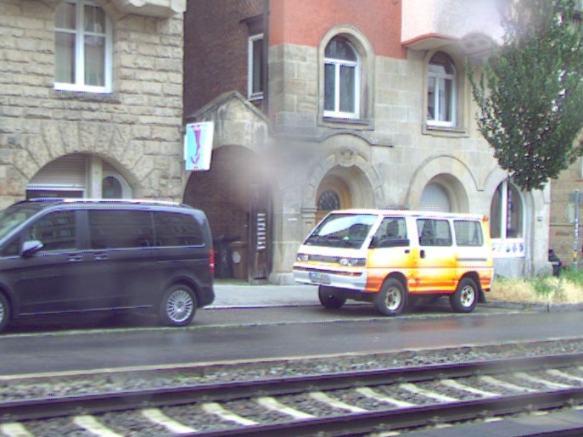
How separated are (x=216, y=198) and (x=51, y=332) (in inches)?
465

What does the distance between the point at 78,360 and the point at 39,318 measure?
4607 millimetres

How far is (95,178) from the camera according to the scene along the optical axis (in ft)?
57.6

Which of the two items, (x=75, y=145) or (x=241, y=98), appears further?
(x=241, y=98)

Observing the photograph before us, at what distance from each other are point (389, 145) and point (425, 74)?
15.2 feet

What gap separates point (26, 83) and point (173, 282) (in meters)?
5.89

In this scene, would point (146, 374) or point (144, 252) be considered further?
point (144, 252)

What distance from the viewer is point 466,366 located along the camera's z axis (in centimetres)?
1018

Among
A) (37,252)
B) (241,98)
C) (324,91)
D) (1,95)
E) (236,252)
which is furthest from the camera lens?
(324,91)

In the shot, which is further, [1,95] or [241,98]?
[241,98]

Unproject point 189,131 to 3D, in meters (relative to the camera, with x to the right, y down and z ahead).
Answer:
(-2.27, -1.85, 18.46)

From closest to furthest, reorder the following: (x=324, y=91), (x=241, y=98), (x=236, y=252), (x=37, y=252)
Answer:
(x=37, y=252), (x=241, y=98), (x=236, y=252), (x=324, y=91)

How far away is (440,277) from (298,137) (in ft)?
18.2

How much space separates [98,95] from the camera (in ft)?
56.8

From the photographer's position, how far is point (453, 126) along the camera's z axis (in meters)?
25.1

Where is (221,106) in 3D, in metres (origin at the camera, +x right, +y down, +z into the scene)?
(-1.66, -2.50, 19.55)

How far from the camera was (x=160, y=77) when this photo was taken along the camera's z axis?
60.1 feet

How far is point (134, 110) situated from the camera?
706 inches

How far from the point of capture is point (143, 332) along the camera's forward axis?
36.3 feet

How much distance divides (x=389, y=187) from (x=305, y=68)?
4165 millimetres

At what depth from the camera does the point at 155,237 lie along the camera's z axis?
12.8 meters

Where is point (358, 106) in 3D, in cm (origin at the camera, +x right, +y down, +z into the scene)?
(164, -280, 2273)

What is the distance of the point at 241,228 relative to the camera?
21.9 metres
